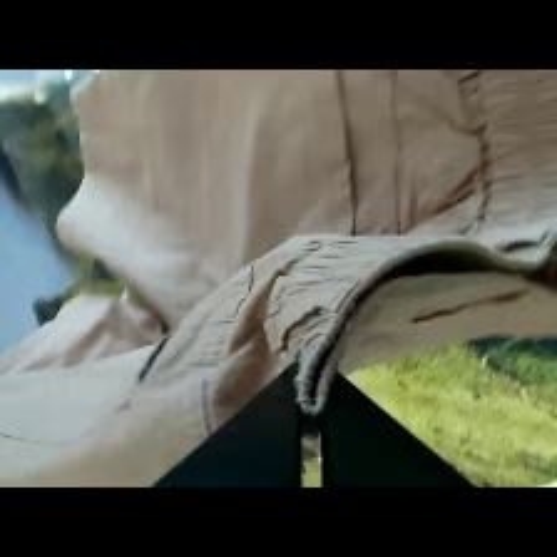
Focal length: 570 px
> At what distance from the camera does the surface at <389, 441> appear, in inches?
4.5 inches
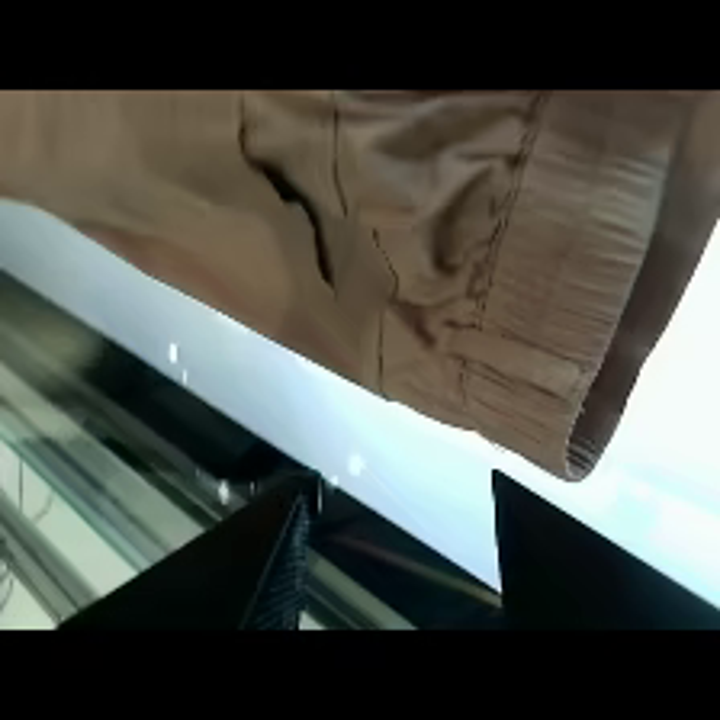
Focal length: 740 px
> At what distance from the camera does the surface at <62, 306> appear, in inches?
16.8 inches
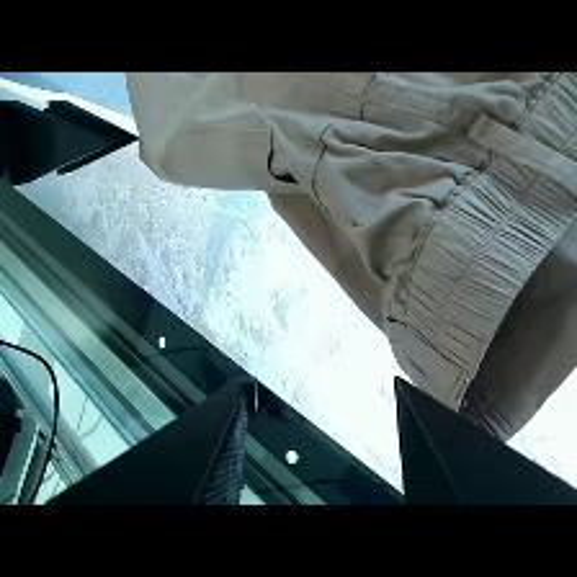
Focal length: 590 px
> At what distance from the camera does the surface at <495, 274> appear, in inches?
7.7 inches
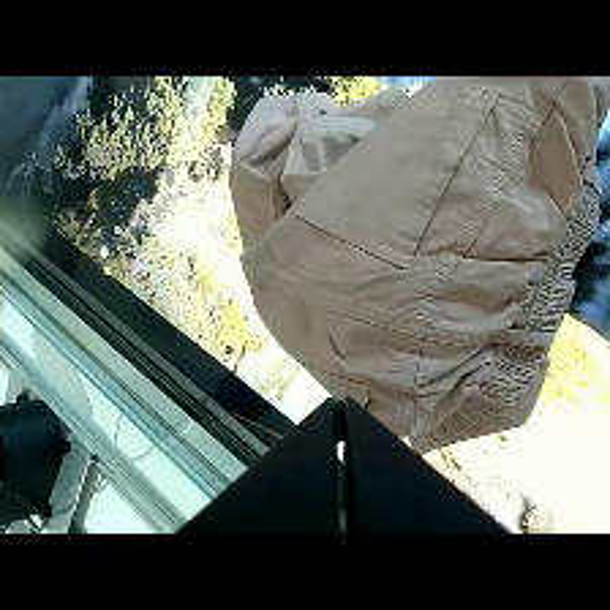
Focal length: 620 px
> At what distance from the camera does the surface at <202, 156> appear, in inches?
21.6 inches
